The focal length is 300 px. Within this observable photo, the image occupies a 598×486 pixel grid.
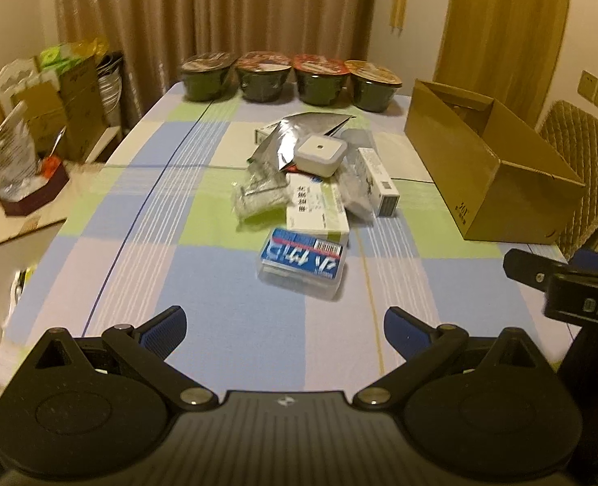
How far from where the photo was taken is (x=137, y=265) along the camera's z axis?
30.9 centimetres

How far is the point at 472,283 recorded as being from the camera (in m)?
0.329

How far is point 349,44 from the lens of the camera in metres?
1.349

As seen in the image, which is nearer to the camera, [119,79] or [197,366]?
[197,366]

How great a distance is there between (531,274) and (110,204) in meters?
0.478

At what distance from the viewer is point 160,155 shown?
47.1 cm

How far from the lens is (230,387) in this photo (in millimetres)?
232

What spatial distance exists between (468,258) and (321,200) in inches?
8.34

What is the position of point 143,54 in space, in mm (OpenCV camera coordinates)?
(-851, -1042, 1278)

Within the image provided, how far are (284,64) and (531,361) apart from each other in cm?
71.5

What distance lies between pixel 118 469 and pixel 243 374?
0.221m

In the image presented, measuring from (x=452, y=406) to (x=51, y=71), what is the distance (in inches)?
51.38

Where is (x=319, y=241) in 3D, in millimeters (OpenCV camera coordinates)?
(21, -1, 312)

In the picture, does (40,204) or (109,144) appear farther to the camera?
(109,144)

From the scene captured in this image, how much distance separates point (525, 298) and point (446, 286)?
130mm

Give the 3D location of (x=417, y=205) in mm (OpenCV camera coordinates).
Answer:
(177, -55, 427)

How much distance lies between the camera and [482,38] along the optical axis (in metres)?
0.625

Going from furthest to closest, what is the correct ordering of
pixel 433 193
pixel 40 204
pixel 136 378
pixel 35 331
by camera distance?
pixel 40 204
pixel 433 193
pixel 35 331
pixel 136 378

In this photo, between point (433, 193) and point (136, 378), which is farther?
point (433, 193)

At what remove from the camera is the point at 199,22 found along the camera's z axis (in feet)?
3.829

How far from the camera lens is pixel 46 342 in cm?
6.6

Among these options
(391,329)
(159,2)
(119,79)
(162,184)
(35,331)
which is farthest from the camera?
(119,79)

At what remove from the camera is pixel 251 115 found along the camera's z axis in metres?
0.591
